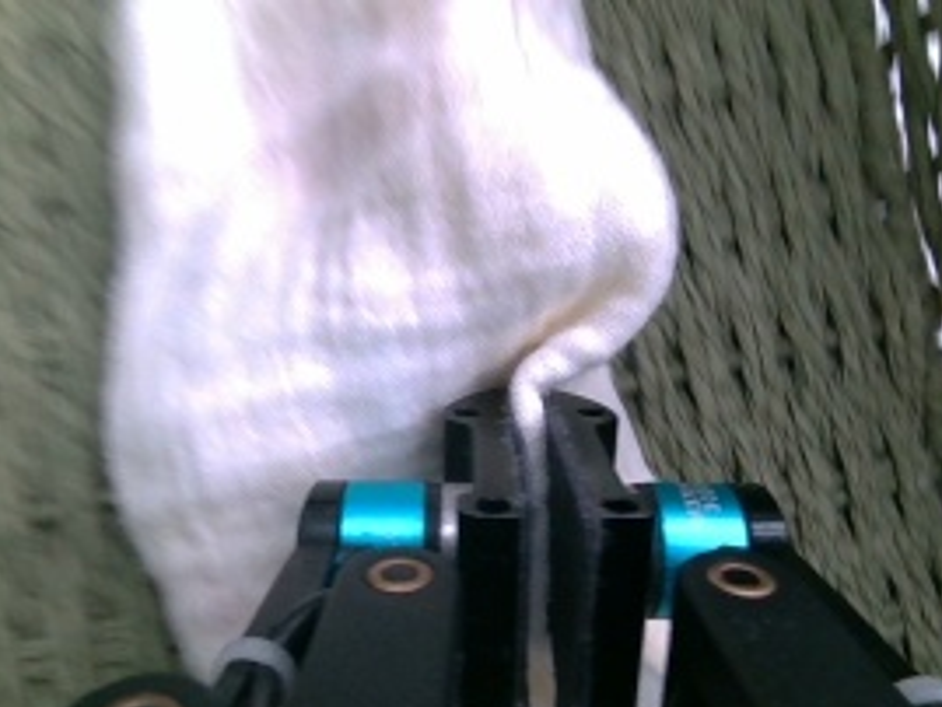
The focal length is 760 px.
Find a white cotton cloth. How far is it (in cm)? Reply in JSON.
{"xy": [400, 204], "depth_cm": 9.9}
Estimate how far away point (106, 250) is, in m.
0.11
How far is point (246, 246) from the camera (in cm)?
9.7
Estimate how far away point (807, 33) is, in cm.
13.5
